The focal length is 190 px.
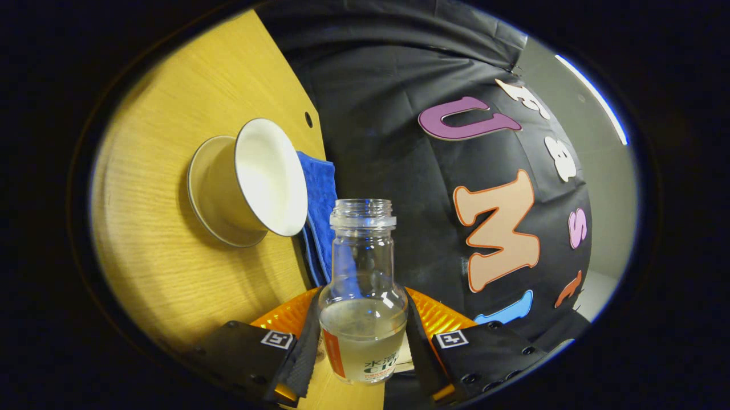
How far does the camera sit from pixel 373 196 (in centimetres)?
51.3

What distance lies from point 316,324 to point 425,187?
1.540 feet

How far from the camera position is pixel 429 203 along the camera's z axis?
479 mm

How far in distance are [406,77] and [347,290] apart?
0.77 m

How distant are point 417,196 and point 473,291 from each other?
0.37 meters

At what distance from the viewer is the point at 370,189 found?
1.699ft

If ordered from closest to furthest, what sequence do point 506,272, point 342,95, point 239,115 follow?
point 239,115 < point 506,272 < point 342,95

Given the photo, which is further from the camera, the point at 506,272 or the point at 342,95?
the point at 342,95

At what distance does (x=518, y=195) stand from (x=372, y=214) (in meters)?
0.59

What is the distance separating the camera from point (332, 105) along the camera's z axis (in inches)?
21.90

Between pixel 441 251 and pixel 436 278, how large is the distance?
9.1cm

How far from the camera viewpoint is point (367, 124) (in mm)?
532

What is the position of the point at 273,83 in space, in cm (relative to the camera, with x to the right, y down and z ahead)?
(-20.5, -31.5, 26.6)

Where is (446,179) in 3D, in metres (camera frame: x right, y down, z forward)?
(0.228, -0.099, 0.477)

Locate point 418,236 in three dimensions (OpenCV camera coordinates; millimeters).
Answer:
(141, 81, 473)

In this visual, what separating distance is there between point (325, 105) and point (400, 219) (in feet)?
1.74

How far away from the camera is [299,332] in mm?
67

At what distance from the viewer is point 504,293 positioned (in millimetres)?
401

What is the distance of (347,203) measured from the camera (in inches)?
3.58

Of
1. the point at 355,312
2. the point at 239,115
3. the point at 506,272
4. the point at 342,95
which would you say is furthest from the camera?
the point at 342,95

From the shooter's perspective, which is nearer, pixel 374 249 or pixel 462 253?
pixel 374 249

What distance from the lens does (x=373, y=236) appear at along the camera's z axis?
0.293 ft

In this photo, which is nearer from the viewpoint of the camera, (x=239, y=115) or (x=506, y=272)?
(x=239, y=115)
